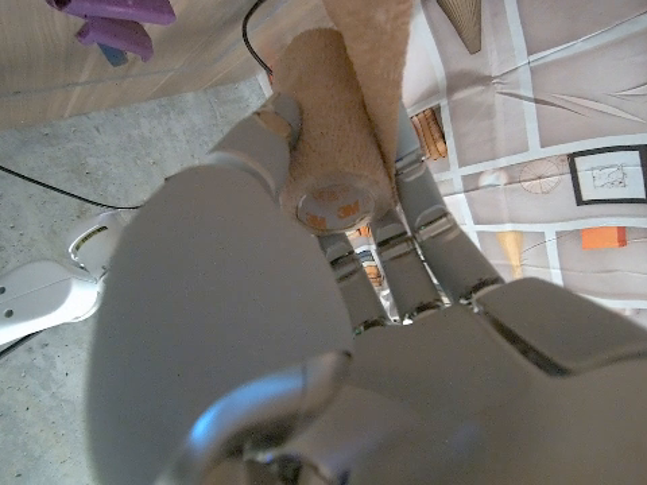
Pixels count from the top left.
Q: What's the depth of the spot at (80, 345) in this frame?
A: 70.6 cm
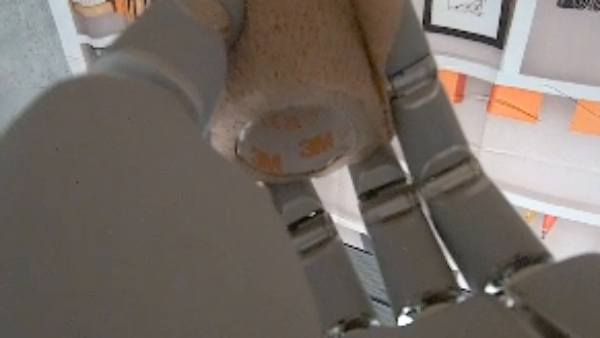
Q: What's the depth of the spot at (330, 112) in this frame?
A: 12.3 cm
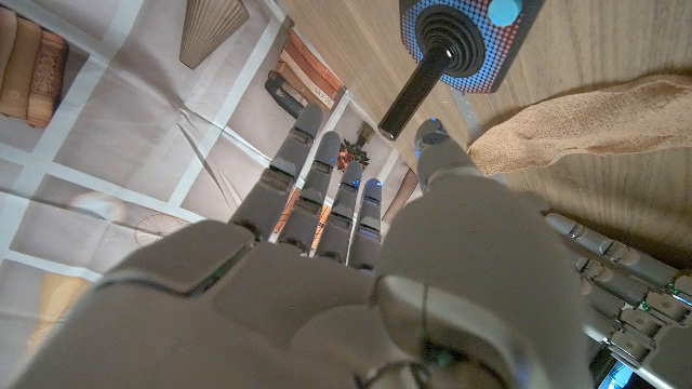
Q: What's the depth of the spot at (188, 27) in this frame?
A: 34.7 cm
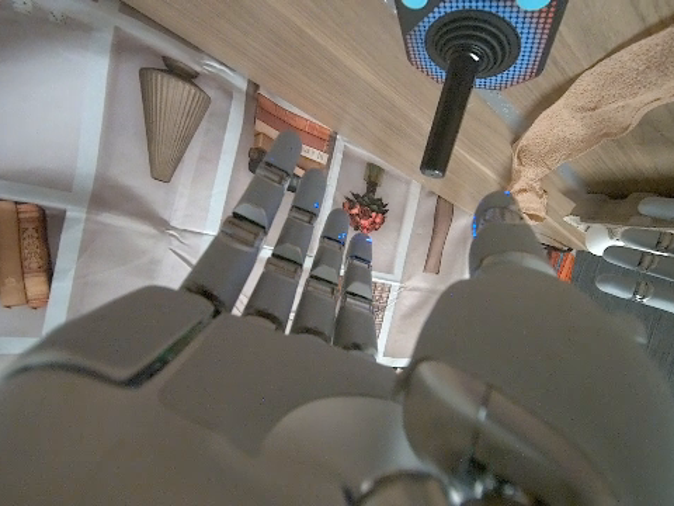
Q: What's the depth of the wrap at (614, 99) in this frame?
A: 23.1 cm
